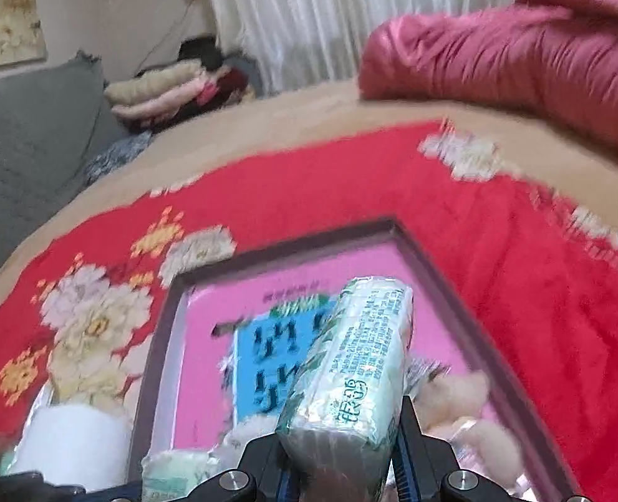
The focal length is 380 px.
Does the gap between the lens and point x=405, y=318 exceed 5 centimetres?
yes
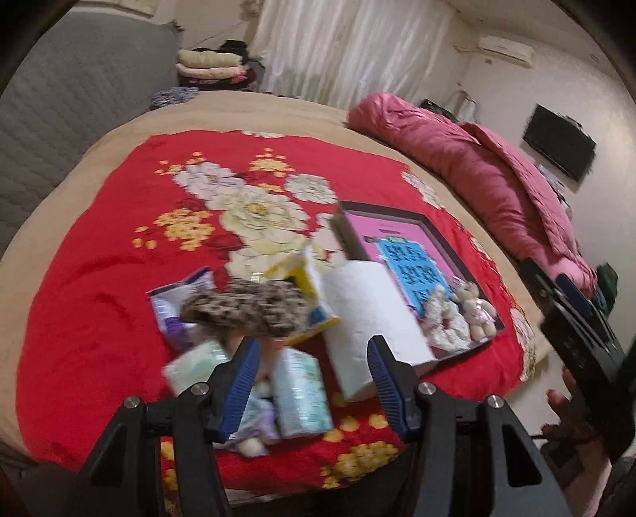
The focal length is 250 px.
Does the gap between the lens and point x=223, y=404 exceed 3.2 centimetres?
yes
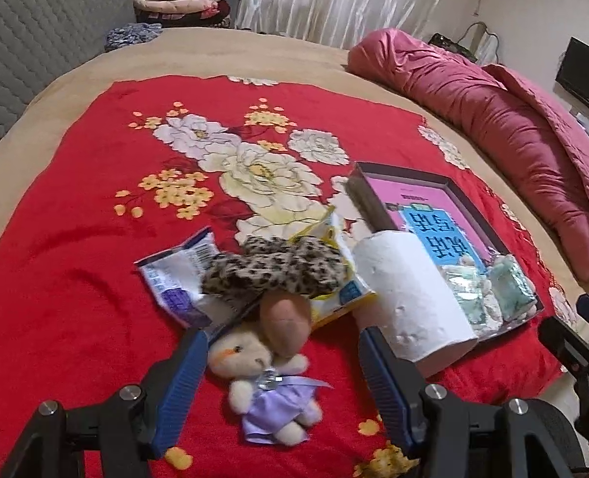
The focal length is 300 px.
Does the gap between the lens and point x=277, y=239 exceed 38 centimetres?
no
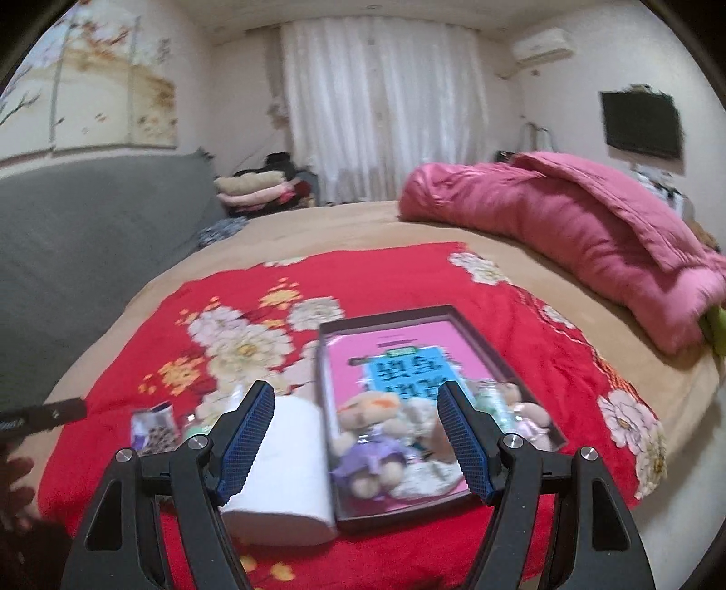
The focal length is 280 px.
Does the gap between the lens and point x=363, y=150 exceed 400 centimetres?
no
